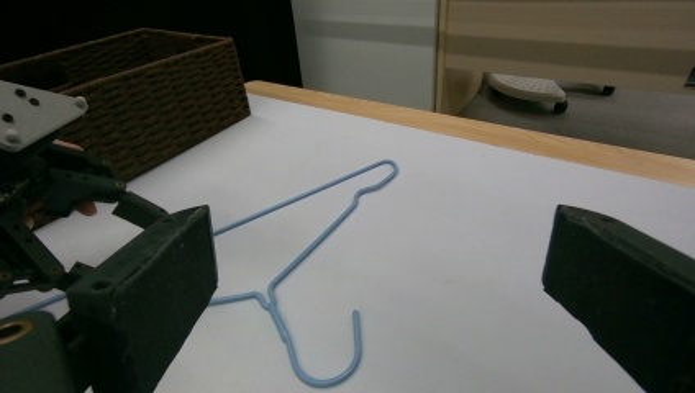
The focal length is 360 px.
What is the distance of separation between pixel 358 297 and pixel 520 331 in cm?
11.5

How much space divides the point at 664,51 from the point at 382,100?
3.252 ft

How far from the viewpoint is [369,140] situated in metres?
0.468

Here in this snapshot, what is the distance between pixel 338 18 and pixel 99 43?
1152 mm

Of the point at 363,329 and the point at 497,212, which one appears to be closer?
the point at 363,329

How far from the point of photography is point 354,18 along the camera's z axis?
151.4 centimetres

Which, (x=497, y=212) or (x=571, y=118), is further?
(x=571, y=118)

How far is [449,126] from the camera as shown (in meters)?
0.497

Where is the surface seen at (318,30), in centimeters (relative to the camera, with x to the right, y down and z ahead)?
(-12.9, -76.1, 162.8)

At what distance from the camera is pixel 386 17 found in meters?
1.443

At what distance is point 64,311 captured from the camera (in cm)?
29.2

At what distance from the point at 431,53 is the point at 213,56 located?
1.143 metres

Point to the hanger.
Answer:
(323, 234)

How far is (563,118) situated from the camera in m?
1.593

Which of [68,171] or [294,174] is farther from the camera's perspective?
[294,174]

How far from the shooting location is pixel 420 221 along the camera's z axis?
33.6cm

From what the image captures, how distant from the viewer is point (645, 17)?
102.3 centimetres

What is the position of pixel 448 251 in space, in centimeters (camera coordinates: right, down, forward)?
(8.6, 4.7, 30.2)
